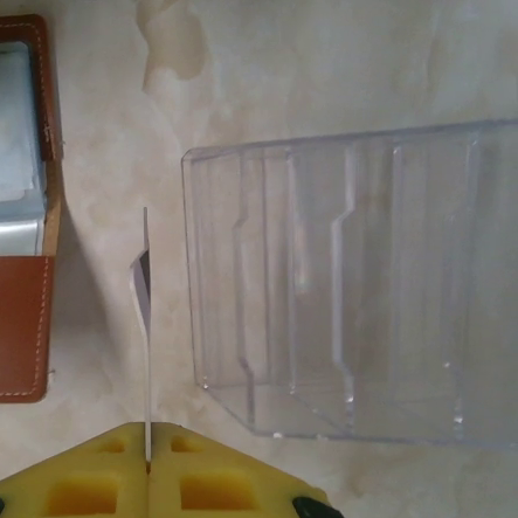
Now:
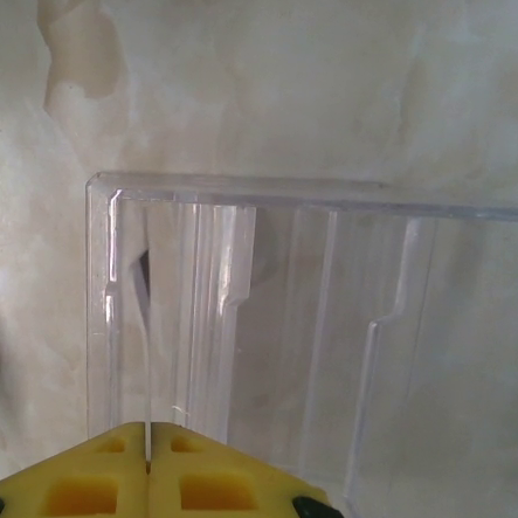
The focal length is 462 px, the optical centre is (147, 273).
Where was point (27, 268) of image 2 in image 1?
[130, 226]
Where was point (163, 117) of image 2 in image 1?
[242, 91]
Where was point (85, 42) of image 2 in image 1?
[177, 35]
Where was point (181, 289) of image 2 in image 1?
[263, 232]
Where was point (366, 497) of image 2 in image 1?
[423, 395]
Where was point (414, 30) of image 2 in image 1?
[433, 13]
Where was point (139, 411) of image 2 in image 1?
[230, 342]
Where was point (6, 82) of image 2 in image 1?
[110, 71]
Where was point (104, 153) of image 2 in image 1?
[195, 124]
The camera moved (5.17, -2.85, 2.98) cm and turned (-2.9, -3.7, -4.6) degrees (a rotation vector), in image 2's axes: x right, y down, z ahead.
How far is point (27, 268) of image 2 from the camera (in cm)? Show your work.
Same point in image 1: (130, 226)
Lens distortion: small
With the camera's turn undone = (130, 226) rotated by (2.9, 3.7, 4.6) degrees = (165, 202)
Shift in x = 165 - 27 = 138 px
Pixels from centre = 165 - 147 = 18 px
Depth = (focal length * move right - pixels from centre * move ahead) / shift = (462 * 5.17 - 18 * 2.98) / 138 = (2388.54 - 53.64) / 138 = 2334.9 / 138 = 16.9 cm
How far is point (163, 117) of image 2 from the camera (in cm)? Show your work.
Same point in image 1: (242, 91)
Lens distortion: small
With the camera's turn undone = (242, 91) rotated by (2.9, 3.7, 4.6) degrees = (292, 70)
Shift in x = 292 - 163 = 129 px
Pixels from centre = 292 - 147 = 145 px
Depth = (focal length * move right - pixels from centre * move ahead) / shift = (462 * 5.17 - 145 * 2.98) / 129 = (2388.54 - 432.1) / 129 = 1956.44 / 129 = 15.2 cm
